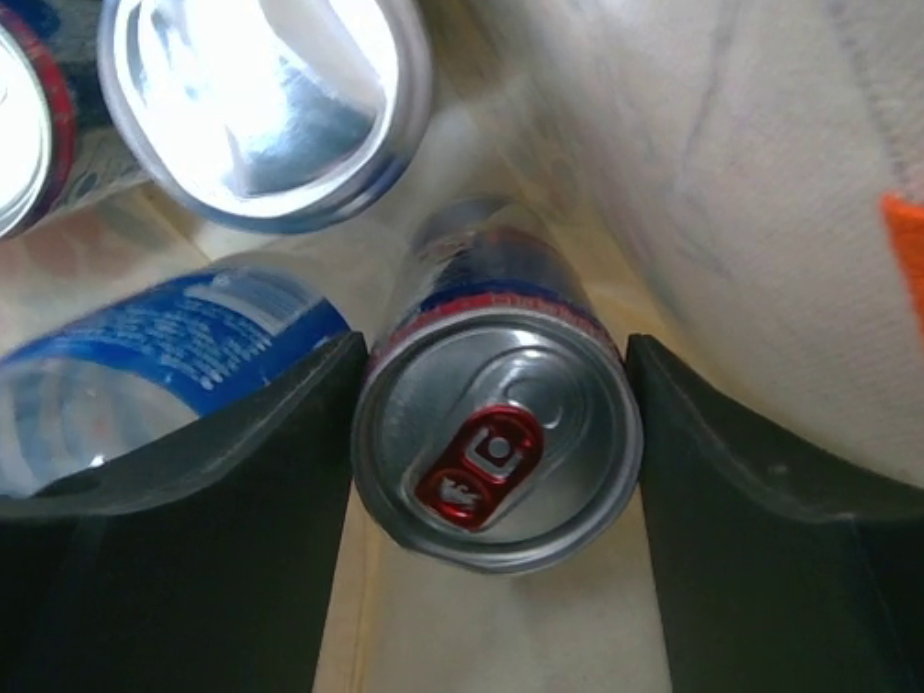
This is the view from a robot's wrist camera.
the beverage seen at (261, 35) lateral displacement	Left by 3.6 cm.
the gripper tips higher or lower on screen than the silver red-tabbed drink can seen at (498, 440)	Higher.
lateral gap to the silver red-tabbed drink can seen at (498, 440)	Right by 0.2 cm.
